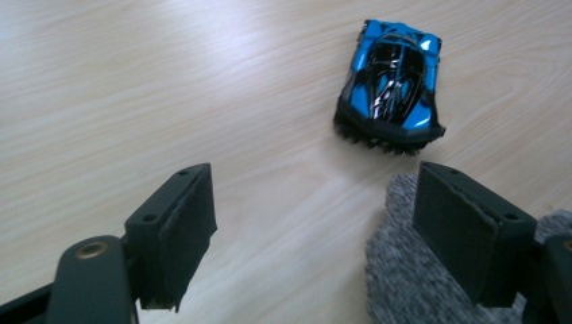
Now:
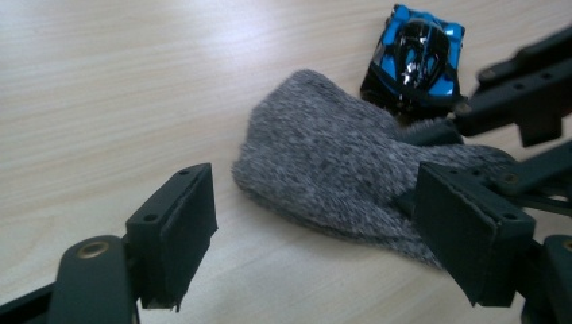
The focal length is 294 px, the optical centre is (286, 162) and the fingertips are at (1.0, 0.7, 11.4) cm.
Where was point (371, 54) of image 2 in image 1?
[344, 79]
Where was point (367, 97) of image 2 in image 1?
[340, 132]
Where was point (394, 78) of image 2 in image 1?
[365, 113]
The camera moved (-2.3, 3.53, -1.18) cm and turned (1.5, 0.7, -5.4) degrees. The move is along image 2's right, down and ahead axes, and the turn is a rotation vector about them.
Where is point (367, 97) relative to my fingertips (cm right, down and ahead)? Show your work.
Same point in image 1: (340, 132)
Lens distortion: small
With the camera's turn undone = (340, 132) rotated by (-1.5, -0.7, 5.4) degrees = (338, 145)
Parallax in y = 145 − 97 = 48 px
Pixels from centre = 145 − 162 = -17 px
Depth = (focal length × move down − pixels from centre × move ahead) / parallax = (294 × 3.53 − (-17) × (-1.18)) / 48 = (1037.82 − 20.06) / 48 = 1017.76 / 48 = 21.2 cm
Right of the camera = (x − centre x) × depth / focal length = (367 − 286) × 21.2 / 294 = 5.8 cm
Down from the camera = (y − centre y) × depth / focal length = (97 − 162) × 21.2 / 294 = -4.7 cm
From the fingertips = (right, down, depth) − fingertips = (5.8, -4.7, 21.2) − (1.0, 0.7, 11.4) = (4.8, -5.4, 9.8) cm
Between the fingers? no
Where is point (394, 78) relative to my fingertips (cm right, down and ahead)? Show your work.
Same point in image 1: (365, 113)
Lens distortion: small
With the camera's turn undone = (365, 113) rotated by (-1.5, -0.7, 5.4) degrees = (365, 128)
Parallax in y = 128 − 78 = 50 px
Pixels from centre = 128 − 162 = -34 px
Depth = (focal length × move down − pixels from centre × move ahead) / parallax = (294 × 3.53 − (-34) × (-1.18)) / 50 = (1037.82 − 40.12) / 50 = 997.7 / 50 = 20.0 cm
Right of the camera = (x − centre x) × depth / focal length = (394 − 286) × 20.0 / 294 = 7.3 cm
Down from the camera = (y − centre y) × depth / focal length = (78 − 162) × 20.0 / 294 = -5.7 cm
From the fingertips = (right, down, depth) − fingertips = (7.3, -5.7, 20.0) − (1.0, 0.7, 11.4) = (6.3, -6.4, 8.6) cm
Between the fingers? no
